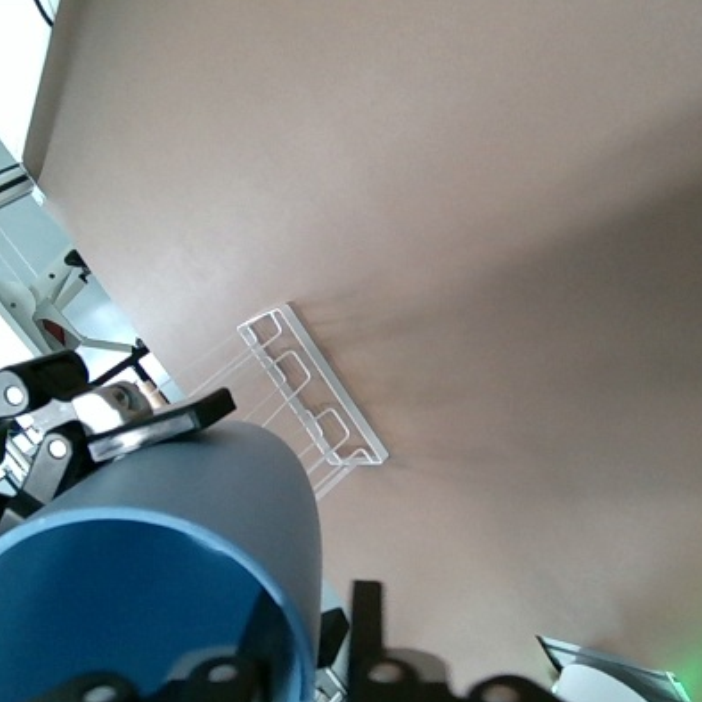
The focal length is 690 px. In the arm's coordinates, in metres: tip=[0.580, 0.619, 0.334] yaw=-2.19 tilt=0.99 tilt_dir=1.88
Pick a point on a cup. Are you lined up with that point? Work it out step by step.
Cup: pixel (100, 617)
Spot straight below the gripper: (326, 622)
Offset right in the picture ~ -0.062 m
Offset up in the picture ~ -0.036 m
Picture right, in the arm's axes = (cos(yaw), sin(yaw)) = (cos(-2.19), sin(-2.19)) = (-0.580, -0.814)
Picture up, in the arm's axes = (-sin(yaw), cos(yaw)) = (0.814, -0.580)
Move = offset right * picture right + offset up * picture up = -0.062 * (-0.580, -0.814) + (-0.036) * (0.814, -0.580) = (0.007, 0.071) m
New position = tip + move = (0.580, 0.619) + (0.007, 0.071) = (0.587, 0.690) m
Distance to move = sqrt(0.007**2 + 0.071**2) = 0.071 m
Lined up (within 0.02 m)? 0.071 >= 0.02, so no
